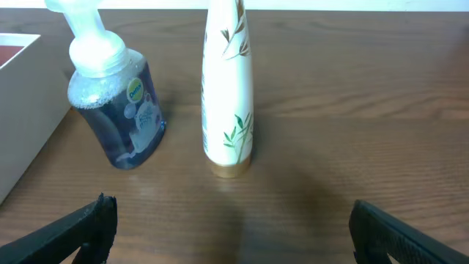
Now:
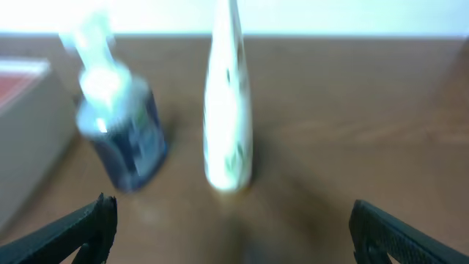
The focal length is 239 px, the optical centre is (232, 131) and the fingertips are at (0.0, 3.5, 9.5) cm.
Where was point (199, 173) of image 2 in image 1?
[198, 151]
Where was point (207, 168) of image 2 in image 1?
[206, 142]
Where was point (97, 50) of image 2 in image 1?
[86, 15]
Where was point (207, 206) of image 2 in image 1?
[206, 185]
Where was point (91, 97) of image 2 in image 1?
[81, 67]
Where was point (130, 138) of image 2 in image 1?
[125, 113]
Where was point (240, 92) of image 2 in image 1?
[241, 57]
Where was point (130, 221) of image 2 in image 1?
[128, 198]
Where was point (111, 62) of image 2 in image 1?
[101, 29]
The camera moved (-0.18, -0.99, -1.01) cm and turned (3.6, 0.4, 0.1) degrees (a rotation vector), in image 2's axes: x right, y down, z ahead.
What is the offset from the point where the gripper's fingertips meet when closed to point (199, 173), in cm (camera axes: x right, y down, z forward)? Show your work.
In image 1: (198, 151)
Lens distortion: small
Without the rotation = (198, 151) rotated by (-3.6, -0.4, -0.1) degrees = (196, 166)
Parallax in y = 166 − 173 = -7 px, too small to triangulate
Estimated depth ≈ 28.0 cm
Right of the camera = (x − centre x) × depth ÷ focal length = (199 − 232) × 28.0 ÷ 239 = -3.9 cm
Down from the camera = (y − centre y) × depth ÷ focal length = (173 − 131) × 28.0 ÷ 239 = 4.9 cm
Offset = (right, down, depth) − fingertips = (-3.9, 4.9, 28.0) − (0.0, 3.5, 9.5) = (-3.9, 1.4, 18.5) cm
Between the fingers? no
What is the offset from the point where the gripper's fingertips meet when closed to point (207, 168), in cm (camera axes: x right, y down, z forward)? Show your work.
In image 1: (206, 142)
Lens distortion: small, but the parallax is too slight for a reliable depth
Estimated depth ≈ 23.0 cm
Right of the camera = (x − centre x) × depth ÷ focal length = (207 − 232) × 23.0 ÷ 239 = -2.4 cm
Down from the camera = (y − centre y) × depth ÷ focal length = (168 − 131) × 23.0 ÷ 239 = 3.6 cm
Offset = (right, down, depth) − fingertips = (-2.4, 3.6, 23.0) − (0.0, 3.5, 9.5) = (-2.4, 0.1, 13.5) cm
Between the fingers? no
